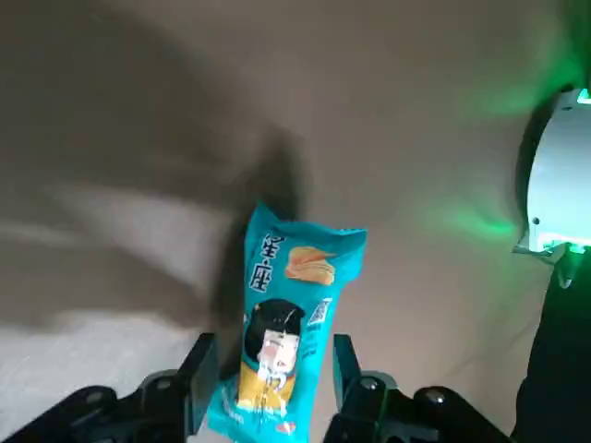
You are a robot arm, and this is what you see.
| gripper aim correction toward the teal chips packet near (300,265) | Right: 1.0 centimetres / up: 3.8 centimetres |
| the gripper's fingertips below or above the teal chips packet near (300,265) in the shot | Below |
